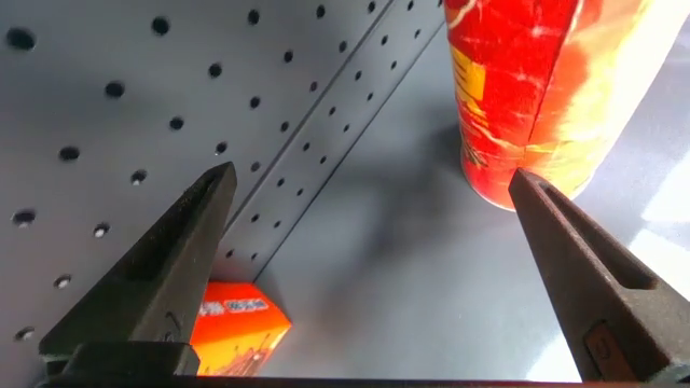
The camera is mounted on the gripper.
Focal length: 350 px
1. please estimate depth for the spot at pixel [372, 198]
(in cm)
22.1
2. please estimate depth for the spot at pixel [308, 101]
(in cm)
18.0
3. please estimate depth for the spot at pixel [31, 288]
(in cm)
12.6
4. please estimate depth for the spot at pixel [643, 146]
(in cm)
18.0
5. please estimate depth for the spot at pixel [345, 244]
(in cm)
21.9
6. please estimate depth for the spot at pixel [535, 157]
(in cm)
13.7
